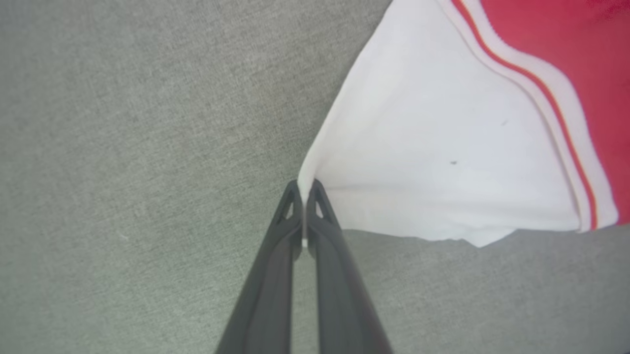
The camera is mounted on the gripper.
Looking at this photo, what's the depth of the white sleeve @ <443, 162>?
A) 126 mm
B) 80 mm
A
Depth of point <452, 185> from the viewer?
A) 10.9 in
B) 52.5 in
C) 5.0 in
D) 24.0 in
C
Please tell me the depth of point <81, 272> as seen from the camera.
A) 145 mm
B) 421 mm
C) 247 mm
A
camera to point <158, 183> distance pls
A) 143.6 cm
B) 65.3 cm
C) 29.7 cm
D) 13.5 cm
D
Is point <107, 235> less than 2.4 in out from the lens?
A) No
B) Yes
A
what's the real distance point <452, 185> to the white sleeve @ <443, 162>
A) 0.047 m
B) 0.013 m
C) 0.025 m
B
